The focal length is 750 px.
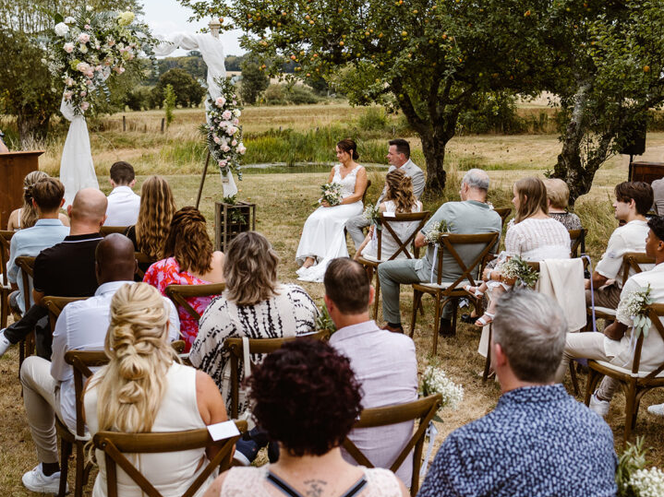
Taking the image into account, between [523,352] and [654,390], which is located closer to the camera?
[523,352]

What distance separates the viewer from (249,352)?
11.5 feet

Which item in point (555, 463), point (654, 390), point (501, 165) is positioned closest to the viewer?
point (555, 463)

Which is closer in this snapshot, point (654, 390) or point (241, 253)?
point (241, 253)

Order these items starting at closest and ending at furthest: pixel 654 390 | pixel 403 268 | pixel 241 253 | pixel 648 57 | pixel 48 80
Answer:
pixel 241 253 < pixel 654 390 < pixel 403 268 < pixel 648 57 < pixel 48 80

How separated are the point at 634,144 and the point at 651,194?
5079mm

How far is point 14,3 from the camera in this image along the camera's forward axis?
74.8 feet

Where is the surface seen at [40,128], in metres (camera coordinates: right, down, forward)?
(-9.33, -3.85, 24.52)

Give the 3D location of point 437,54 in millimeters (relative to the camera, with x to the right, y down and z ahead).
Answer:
(1658, -3056, 11661)

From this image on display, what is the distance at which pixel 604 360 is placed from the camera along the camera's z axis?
14.7 feet

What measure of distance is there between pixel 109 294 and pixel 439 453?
6.62ft

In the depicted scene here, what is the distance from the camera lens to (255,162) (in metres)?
21.9

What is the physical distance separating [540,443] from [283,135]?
71.3ft

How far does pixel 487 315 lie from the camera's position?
529 cm

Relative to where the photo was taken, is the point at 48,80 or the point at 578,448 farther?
the point at 48,80

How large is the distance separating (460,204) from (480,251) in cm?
42

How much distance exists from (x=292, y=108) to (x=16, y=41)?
1578 cm

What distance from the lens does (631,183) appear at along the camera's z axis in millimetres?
5468

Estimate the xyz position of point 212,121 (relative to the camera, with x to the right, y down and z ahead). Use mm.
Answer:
(-1337, -1437, 8503)

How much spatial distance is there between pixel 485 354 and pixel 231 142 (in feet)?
14.1

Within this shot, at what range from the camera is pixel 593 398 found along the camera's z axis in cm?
465

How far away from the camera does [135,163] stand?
67.2 ft

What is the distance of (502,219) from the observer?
21.7 ft
